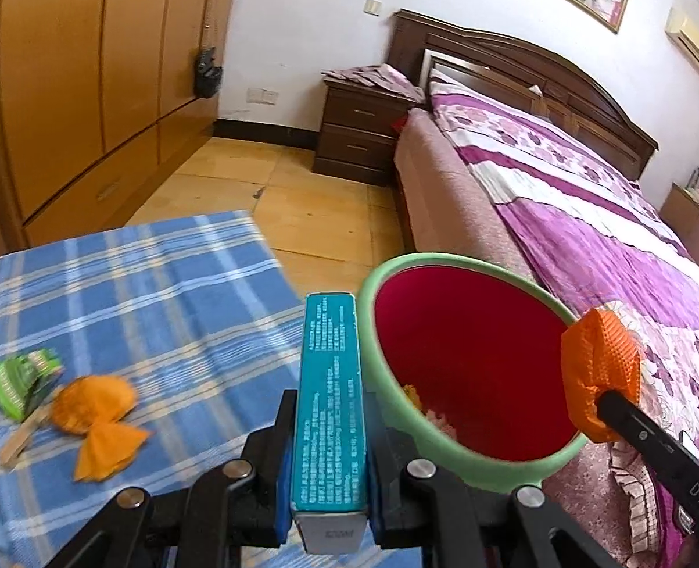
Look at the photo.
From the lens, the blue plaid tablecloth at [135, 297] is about 11 inches away.
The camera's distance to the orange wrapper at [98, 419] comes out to 7 inches.
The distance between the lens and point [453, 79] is 65 inches.
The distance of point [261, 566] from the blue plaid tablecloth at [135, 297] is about 9 inches.
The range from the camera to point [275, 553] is 6 inches.
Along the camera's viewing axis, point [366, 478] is 3 inches out.
